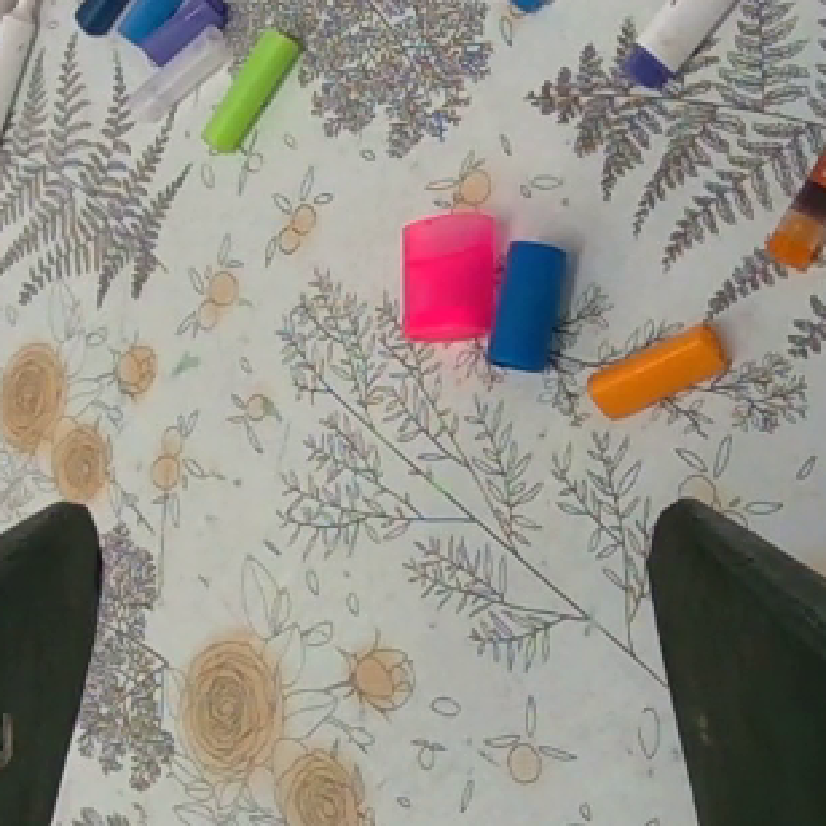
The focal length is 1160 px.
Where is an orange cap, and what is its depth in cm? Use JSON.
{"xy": [687, 358], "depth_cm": 26.2}
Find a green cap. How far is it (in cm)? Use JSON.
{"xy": [277, 49], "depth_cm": 36.0}
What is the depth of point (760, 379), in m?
0.26
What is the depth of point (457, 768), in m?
0.29
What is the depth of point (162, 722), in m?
0.35
